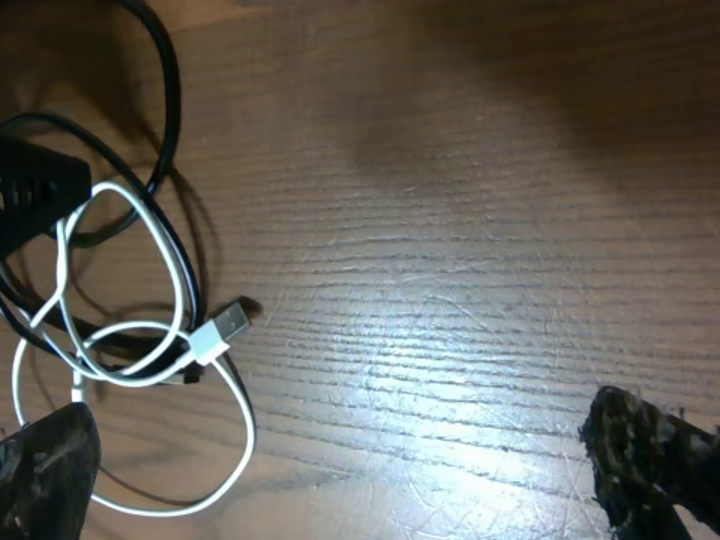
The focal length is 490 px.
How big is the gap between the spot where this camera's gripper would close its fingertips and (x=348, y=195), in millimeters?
100

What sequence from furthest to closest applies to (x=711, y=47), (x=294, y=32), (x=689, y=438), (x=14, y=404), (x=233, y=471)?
(x=14, y=404) → (x=233, y=471) → (x=294, y=32) → (x=711, y=47) → (x=689, y=438)

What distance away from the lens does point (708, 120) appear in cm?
14.0

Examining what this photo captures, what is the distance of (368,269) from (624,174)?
0.086 m

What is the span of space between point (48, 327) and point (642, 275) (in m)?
0.254

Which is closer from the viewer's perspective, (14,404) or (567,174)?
(567,174)

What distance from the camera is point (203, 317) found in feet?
0.669

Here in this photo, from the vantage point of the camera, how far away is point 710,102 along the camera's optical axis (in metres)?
0.139

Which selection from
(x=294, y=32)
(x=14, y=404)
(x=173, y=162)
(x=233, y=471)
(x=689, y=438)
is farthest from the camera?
(x=14, y=404)

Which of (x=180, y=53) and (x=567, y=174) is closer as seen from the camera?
(x=567, y=174)

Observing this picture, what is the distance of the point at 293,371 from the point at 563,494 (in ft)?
0.358

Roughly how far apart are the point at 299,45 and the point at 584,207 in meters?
0.107

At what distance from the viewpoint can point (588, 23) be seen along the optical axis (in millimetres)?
142

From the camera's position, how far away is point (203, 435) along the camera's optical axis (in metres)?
0.221

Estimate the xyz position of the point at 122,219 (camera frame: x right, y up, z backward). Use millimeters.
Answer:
(-102, 22, -202)

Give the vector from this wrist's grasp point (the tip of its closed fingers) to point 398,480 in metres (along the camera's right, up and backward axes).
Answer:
(0.021, -0.050, -0.102)

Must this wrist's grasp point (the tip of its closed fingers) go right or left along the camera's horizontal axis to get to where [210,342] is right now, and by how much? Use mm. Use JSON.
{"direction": "left", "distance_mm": 54}

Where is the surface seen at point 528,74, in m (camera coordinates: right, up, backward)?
(0.050, 0.059, -0.149)

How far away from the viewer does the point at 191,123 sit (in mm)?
184

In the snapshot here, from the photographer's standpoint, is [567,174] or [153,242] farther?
[153,242]

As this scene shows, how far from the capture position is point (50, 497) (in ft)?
0.259

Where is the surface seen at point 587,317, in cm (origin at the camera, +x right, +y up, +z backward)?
(7.3, -1.5, -16.1)

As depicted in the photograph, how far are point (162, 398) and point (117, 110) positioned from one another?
0.425 feet

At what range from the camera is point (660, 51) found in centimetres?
13.9

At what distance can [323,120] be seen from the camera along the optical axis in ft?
0.557

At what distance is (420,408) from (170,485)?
138 mm

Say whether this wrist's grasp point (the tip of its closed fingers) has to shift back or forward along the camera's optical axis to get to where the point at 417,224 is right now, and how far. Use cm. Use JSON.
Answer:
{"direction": "forward", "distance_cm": 7.5}
